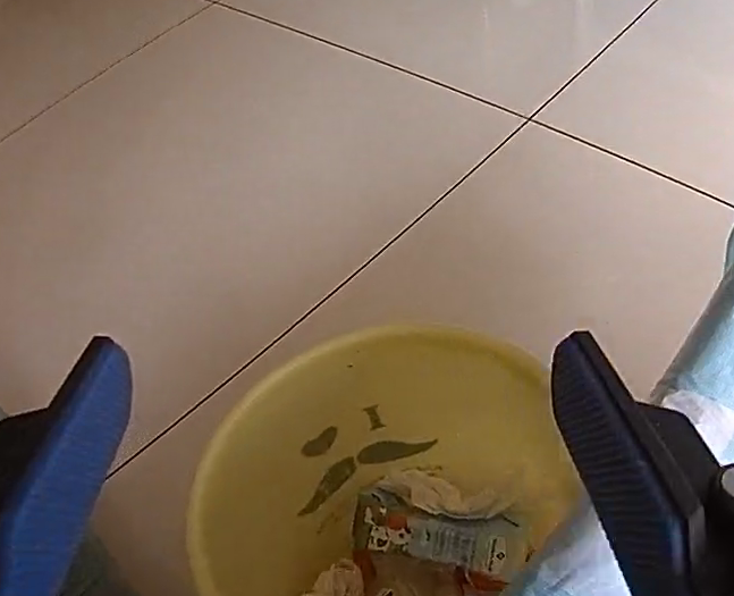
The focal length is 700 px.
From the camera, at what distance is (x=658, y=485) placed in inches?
3.15

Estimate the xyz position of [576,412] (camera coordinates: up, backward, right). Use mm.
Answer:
(-18, -103, 32)

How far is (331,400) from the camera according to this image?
1.526 feet

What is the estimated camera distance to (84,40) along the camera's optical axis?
1.383 metres

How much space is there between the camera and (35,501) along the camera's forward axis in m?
0.080

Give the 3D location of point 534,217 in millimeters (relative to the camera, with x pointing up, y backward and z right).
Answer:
(90, -791, 195)

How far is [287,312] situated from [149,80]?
65.9cm

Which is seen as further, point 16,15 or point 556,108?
point 16,15

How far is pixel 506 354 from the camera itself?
411 millimetres

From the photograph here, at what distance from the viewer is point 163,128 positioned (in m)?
1.077

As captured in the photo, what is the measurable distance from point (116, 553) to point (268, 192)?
1.663 feet

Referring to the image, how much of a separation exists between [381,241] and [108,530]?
44.8 centimetres

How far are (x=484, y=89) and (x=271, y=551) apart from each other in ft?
2.390

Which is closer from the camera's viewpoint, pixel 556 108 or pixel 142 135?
pixel 556 108

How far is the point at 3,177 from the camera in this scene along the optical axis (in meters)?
1.100

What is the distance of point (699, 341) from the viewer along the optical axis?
171mm

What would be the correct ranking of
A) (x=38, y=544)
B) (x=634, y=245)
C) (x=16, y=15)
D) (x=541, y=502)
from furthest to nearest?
(x=16, y=15)
(x=634, y=245)
(x=541, y=502)
(x=38, y=544)

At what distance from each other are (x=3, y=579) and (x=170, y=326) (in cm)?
76.0

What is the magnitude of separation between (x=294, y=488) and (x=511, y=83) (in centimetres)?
70.1

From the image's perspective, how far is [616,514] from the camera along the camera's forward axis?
3.50 inches

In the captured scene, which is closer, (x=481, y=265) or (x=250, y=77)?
(x=481, y=265)

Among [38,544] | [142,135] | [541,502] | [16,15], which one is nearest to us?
[38,544]

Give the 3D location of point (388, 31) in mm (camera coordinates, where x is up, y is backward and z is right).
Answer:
(446, -1116, 38)
